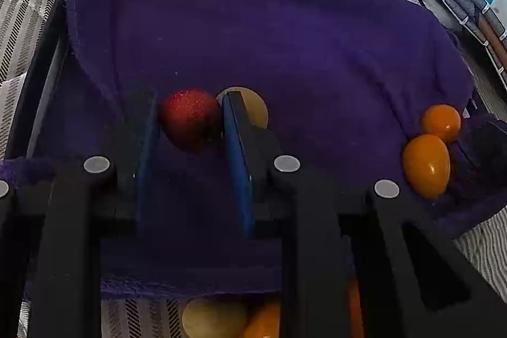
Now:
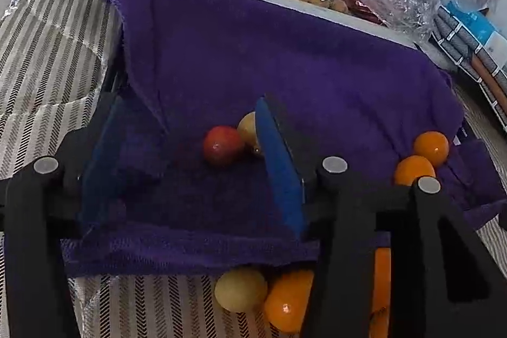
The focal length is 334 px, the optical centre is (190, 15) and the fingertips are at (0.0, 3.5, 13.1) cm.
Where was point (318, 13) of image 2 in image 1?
out of view
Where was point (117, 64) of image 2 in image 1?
[57, 29]
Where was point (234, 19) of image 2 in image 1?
out of view
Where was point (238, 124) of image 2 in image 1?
[216, 97]
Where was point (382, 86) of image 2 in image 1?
[383, 49]
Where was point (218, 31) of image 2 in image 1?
out of view
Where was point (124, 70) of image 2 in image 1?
[67, 36]
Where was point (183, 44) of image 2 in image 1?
[148, 0]
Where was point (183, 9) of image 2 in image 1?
out of view
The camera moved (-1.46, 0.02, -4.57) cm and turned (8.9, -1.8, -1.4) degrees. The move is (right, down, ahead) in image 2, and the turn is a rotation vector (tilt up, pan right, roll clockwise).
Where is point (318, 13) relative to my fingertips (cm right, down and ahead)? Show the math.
Same point in image 1: out of view, so can't triangulate
Depth ≈ 31.0 cm
Right of the camera ≈ 12.6 cm
Down from the camera ≈ -0.2 cm
From the fingertips = (right, down, depth) − fingertips = (12.6, -0.2, 31.0) − (0.0, 3.5, 13.1) = (12.6, -3.7, 17.9) cm
Would the fingertips close on that exact spot? no
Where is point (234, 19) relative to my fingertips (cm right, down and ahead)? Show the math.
Same point in image 1: out of view, so can't triangulate
Depth ≈ 27.6 cm
Right of the camera = (x − centre x) × depth ÷ focal length = (234 − 190) × 27.6 ÷ 334 = 3.6 cm
Down from the camera = (y − centre y) × depth ÷ focal length = (19 − 15) × 27.6 ÷ 334 = 0.3 cm
From the fingertips = (right, down, depth) − fingertips = (3.6, 0.3, 27.6) − (0.0, 3.5, 13.1) = (3.6, -3.2, 14.5) cm
Would the fingertips close on that exact spot? no
